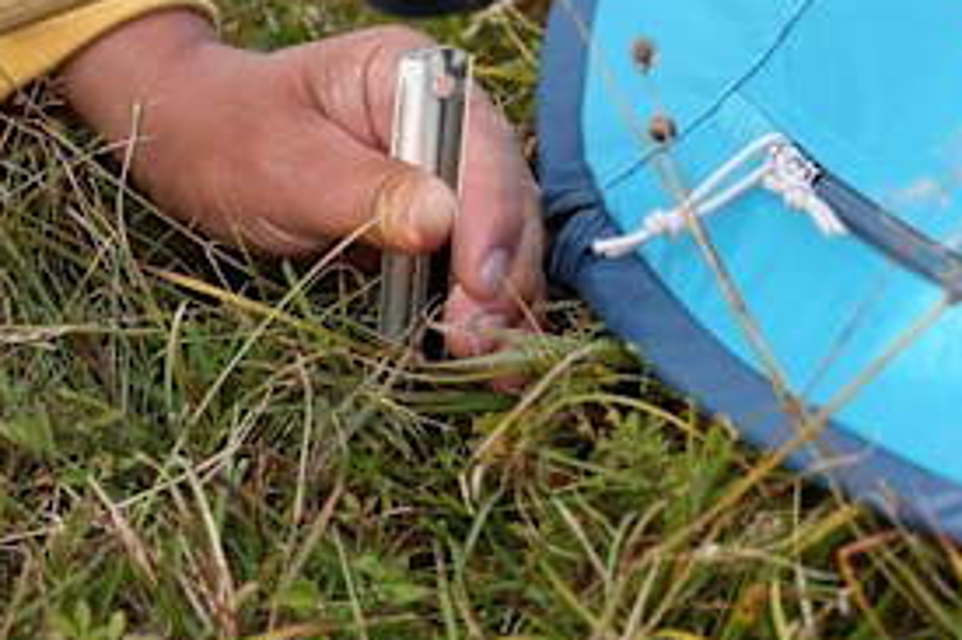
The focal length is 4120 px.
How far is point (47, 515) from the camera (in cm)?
99.1
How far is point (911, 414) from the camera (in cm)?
96.7
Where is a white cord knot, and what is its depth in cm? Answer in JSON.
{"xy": [736, 183], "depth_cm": 104.0}
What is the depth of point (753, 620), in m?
0.946
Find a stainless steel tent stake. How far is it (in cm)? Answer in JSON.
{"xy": [435, 155], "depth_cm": 100.7}
